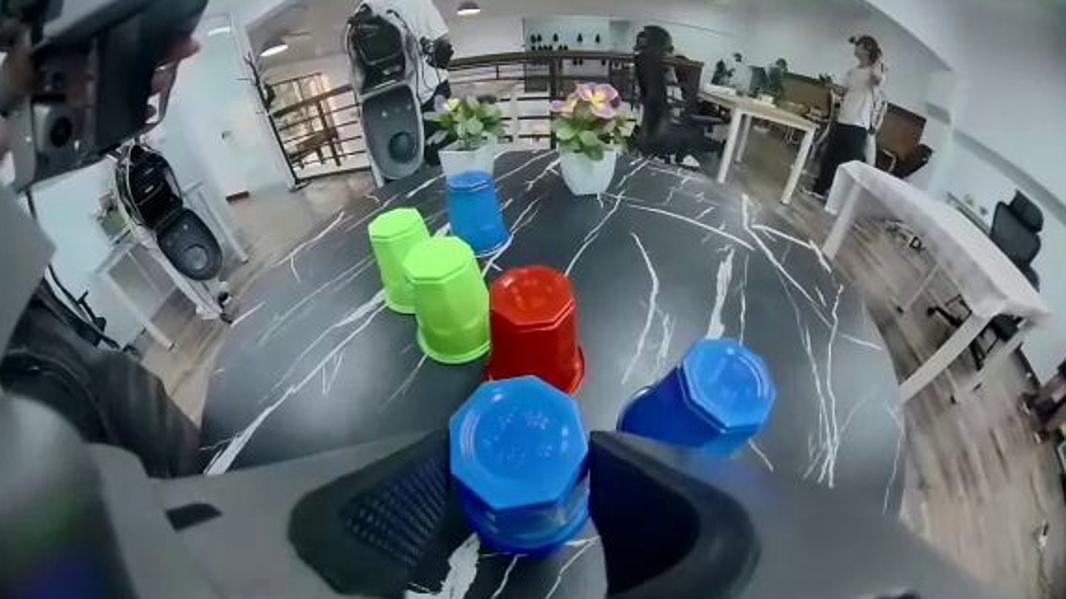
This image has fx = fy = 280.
Estimate the actual length of the blue cup located at x=473, y=206.
=> Around 0.088 m
Tell me which of the green cup located at x=443, y=275 and the blue cup located at x=473, y=206 sits nearer to the lens.
=> The green cup
how wide the blue cup located at x=473, y=206 is?
=> Around 0.052 m
